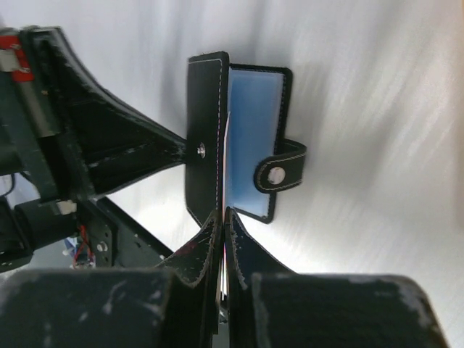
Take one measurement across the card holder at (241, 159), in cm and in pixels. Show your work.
Real size: about 10.1 cm
Edge pixels: (244, 214), (247, 65)
Size in pixels = sqrt((247 - 244)^2 + (214 - 65)^2) = 149 px
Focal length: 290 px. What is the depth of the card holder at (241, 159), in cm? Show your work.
Depth = focal length * real size / size in pixels = 290 * 10.1 / 149 = 19.7 cm
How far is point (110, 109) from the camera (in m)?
0.173
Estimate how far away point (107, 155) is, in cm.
18.6
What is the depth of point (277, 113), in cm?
16.5
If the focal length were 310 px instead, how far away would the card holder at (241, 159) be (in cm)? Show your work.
Depth = focal length * real size / size in pixels = 310 * 10.1 / 149 = 21.0 cm
